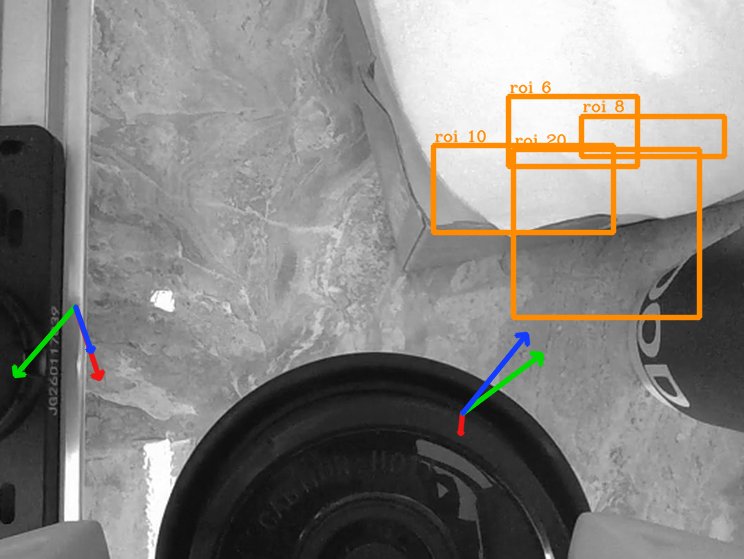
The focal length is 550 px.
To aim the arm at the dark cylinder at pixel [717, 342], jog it 11.0 cm to the right and 0.4 cm up.
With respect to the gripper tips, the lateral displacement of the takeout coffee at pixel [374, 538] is 0.7 cm to the right.
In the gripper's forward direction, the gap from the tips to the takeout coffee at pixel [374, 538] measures 1.3 cm.
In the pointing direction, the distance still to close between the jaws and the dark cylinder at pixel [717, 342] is 7.0 cm.
